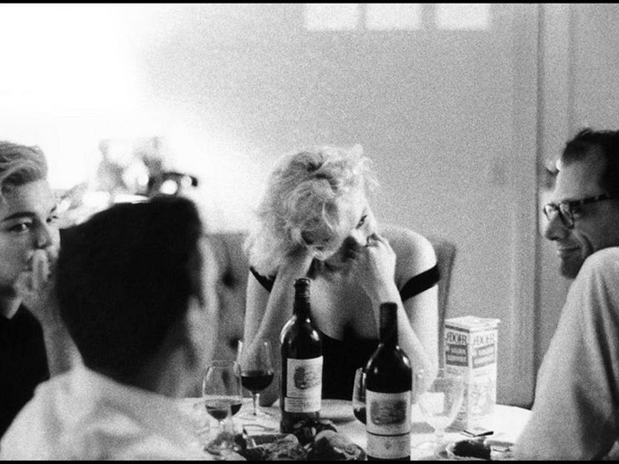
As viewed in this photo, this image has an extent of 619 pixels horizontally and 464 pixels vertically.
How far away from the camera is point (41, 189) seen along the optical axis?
1586 mm

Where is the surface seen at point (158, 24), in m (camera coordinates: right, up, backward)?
(-0.34, 0.47, -1.63)

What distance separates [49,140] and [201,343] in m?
0.57

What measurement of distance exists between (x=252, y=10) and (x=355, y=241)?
0.58 meters

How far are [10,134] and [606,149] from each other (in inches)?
52.2

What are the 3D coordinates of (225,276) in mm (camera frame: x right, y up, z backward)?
(-192, -103, -1641)

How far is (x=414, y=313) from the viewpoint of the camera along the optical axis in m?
1.63

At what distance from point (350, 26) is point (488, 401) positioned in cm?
88

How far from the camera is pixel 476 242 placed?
1643mm

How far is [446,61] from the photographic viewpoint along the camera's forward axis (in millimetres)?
1642

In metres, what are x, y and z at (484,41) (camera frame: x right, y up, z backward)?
(0.40, 0.43, -1.63)

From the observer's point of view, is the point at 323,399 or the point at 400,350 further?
the point at 323,399

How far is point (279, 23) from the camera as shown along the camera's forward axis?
1.65 metres

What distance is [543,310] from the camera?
5.41ft

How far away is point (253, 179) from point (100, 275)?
0.40 meters

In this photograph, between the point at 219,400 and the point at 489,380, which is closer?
the point at 219,400

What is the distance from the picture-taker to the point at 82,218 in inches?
63.2

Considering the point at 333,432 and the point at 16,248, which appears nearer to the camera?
the point at 333,432

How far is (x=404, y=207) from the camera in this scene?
165 cm

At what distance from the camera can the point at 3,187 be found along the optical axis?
1.58 metres

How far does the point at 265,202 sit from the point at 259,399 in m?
0.44
